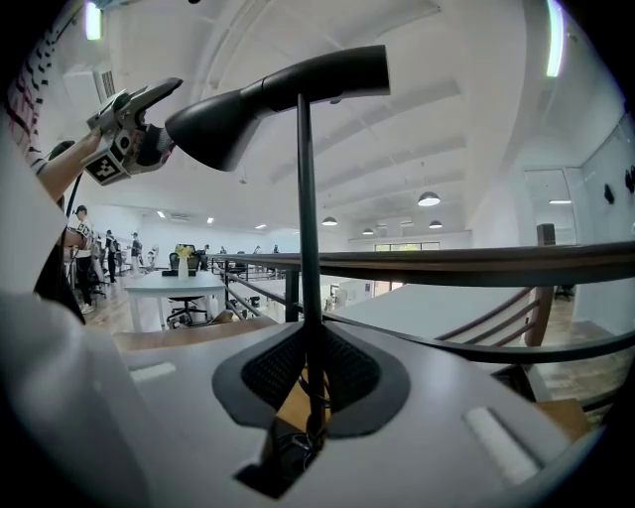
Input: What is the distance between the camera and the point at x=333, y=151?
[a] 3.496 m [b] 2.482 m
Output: [a]
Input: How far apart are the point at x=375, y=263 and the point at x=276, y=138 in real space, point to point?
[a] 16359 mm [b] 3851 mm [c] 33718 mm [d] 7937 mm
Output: [b]
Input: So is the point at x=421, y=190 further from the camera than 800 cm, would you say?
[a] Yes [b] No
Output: [b]
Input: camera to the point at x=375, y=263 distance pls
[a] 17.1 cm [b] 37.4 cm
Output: [b]
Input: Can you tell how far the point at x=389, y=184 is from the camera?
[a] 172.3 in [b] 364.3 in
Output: [a]
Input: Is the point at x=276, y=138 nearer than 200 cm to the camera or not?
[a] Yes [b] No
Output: [b]
